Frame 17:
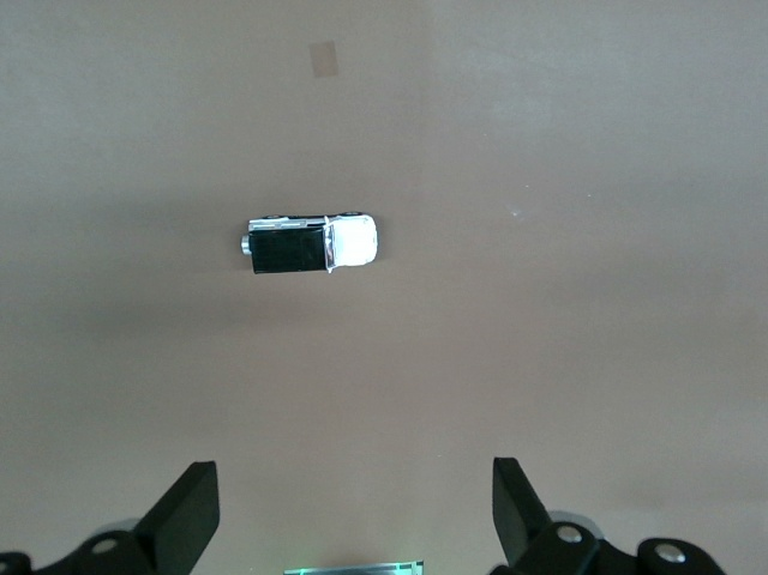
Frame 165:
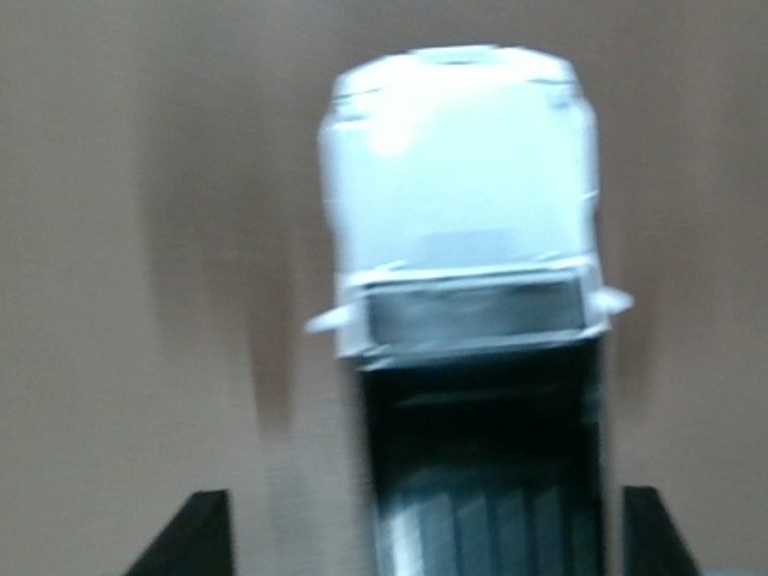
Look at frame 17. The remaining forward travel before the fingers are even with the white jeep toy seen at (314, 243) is 294 millimetres.
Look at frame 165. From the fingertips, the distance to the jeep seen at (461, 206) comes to 77 millimetres.
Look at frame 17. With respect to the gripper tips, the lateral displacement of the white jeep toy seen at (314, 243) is 62 millimetres left.
